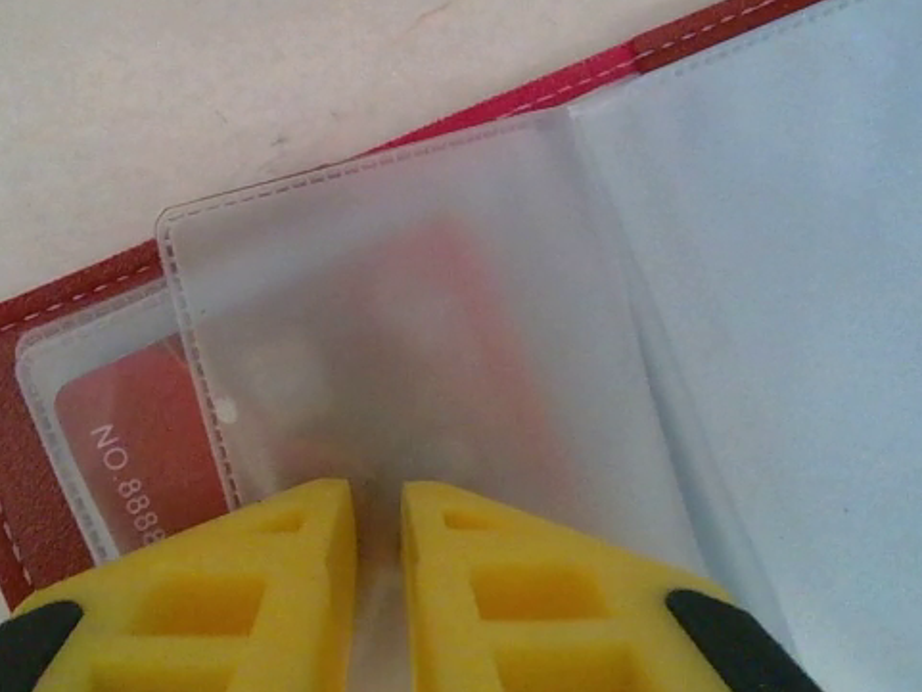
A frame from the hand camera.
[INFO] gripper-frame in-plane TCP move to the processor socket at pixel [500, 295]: Not in the image
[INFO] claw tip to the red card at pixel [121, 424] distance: 1.4 inches
